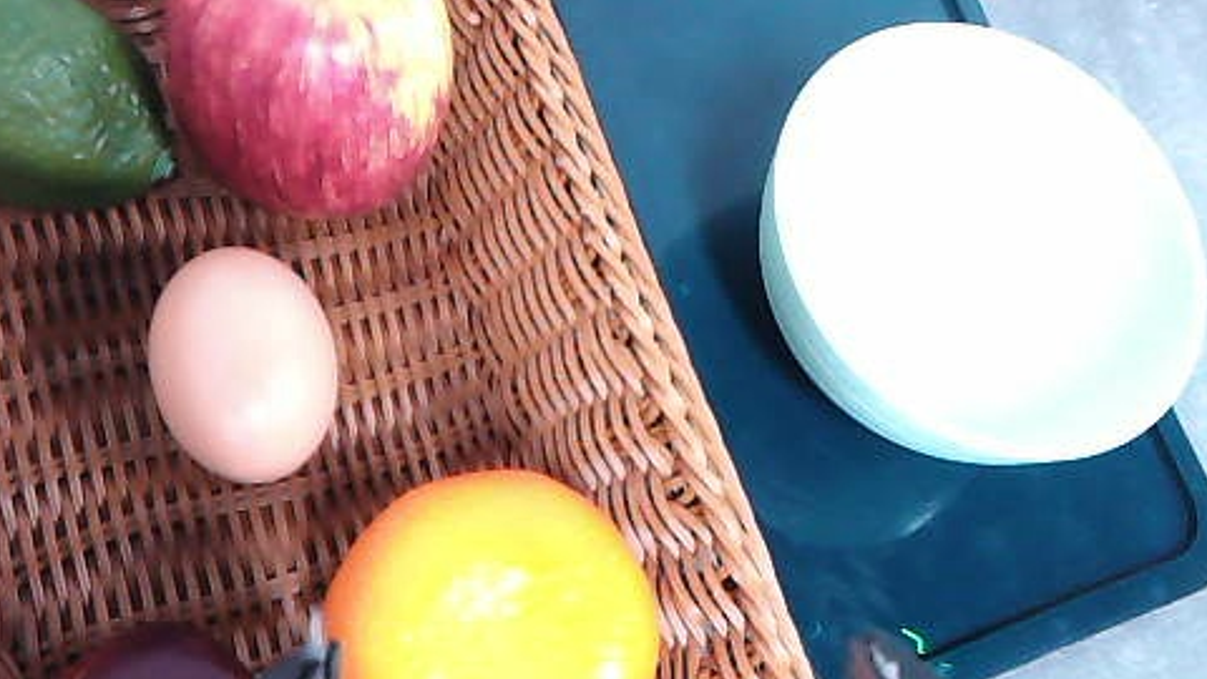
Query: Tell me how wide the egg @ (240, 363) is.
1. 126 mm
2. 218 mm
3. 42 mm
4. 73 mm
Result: 3. 42 mm
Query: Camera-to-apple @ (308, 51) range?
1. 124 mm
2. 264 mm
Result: 2. 264 mm
